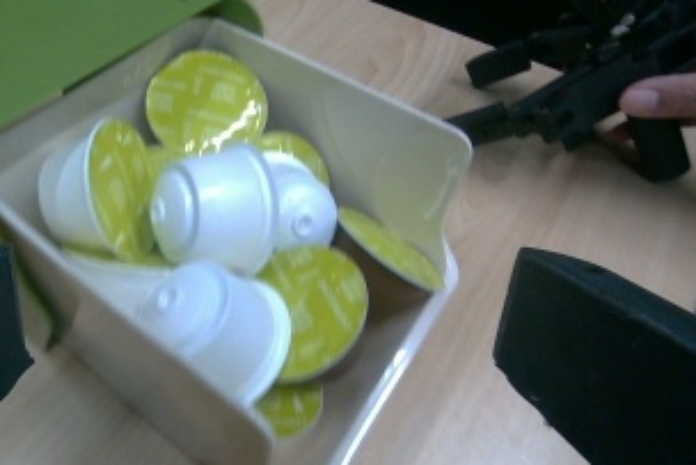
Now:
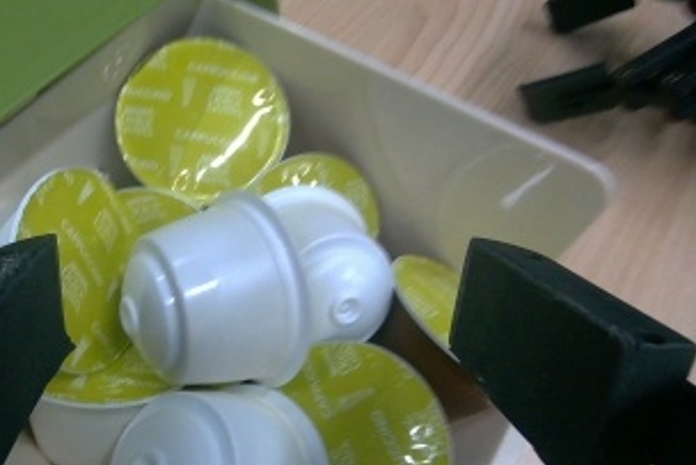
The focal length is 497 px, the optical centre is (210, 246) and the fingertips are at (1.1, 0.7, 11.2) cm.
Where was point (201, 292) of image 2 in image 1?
[210, 194]
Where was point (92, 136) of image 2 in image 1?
[128, 110]
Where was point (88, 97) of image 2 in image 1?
[128, 81]
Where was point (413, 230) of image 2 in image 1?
[355, 194]
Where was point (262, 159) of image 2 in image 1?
[248, 131]
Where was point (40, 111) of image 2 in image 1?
[90, 90]
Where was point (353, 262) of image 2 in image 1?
[311, 195]
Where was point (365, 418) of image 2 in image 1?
[313, 285]
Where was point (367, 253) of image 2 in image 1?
[321, 193]
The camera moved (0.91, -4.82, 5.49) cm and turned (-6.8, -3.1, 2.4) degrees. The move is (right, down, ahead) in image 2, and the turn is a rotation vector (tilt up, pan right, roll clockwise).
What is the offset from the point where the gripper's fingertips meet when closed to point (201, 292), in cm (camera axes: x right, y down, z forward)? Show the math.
In image 1: (210, 194)
Lens distortion: small
Corrected for the turn = (210, 194) rotated by (6.8, 3.1, -2.4) degrees = (234, 133)
Disparity in y = 133 - 292 = -159 px
Pixels from centre = 133 - 246 = -113 px
Depth = (focal length × move down - pixels from centre × move ahead) / disparity = (497 × (-4.82) - (-113) × 5.49) / (-159) = (-2395.54 - (-620.37)) / (-159) = -1775.17 / (-159) = 11.2 cm
Right of the camera = (x - centre x) × depth / focal length = (201 - 210) × 11.2 / 497 = -0.2 cm
Down from the camera = (y - centre y) × depth / focal length = (292 - 246) × 11.2 / 497 = 1.0 cm
From the fingertips = (right, down, depth) - fingertips = (-0.2, 1.0, 11.2) - (1.1, 0.7, 11.2) = (-1.3, 0.3, 0.0) cm
Would closing now pinch that exact spot? yes
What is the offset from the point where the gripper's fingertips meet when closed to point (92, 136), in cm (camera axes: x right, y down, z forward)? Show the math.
In image 1: (128, 110)
Lens distortion: small
Corrected for the turn = (128, 110) rotated by (6.8, 3.1, -2.4) degrees = (146, 49)
Disparity in y = 49 - 136 = -87 px
Pixels from centre = 49 - 246 = -197 px
Depth = (focal length × move down - pixels from centre × move ahead) / disparity = (497 × (-4.82) - (-197) × 5.49) / (-87) = (-2395.54 - (-1081.53)) / (-87) = -1314.01 / (-87) = 15.1 cm
Right of the camera = (x - centre x) × depth / focal length = (92 - 210) × 15.1 / 497 = -3.6 cm
Down from the camera = (y - centre y) × depth / focal length = (136 - 246) × 15.1 / 497 = -3.3 cm
From the fingertips = (right, down, depth) - fingertips = (-3.6, -3.3, 15.1) - (1.1, 0.7, 11.2) = (-4.7, -4.0, 3.9) cm
Would closing now pinch that exact spot? no
